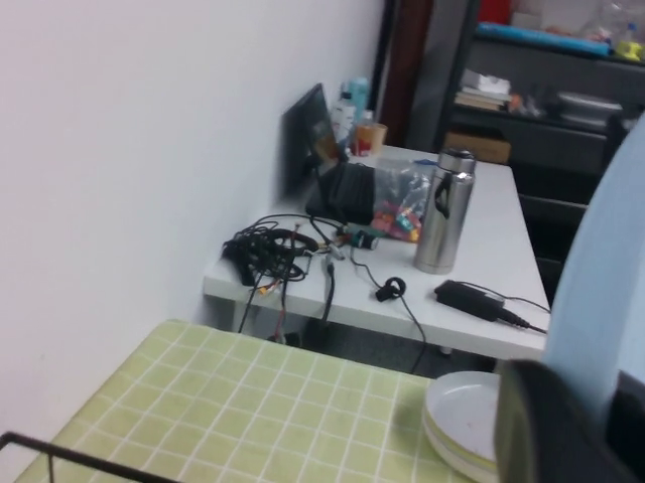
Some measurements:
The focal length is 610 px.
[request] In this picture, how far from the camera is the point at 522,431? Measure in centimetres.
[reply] 8.5 centimetres
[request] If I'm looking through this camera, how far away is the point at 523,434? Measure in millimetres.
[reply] 84 millimetres
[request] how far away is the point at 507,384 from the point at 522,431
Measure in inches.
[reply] 0.7 inches
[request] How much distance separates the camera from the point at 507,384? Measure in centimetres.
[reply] 10.1 centimetres
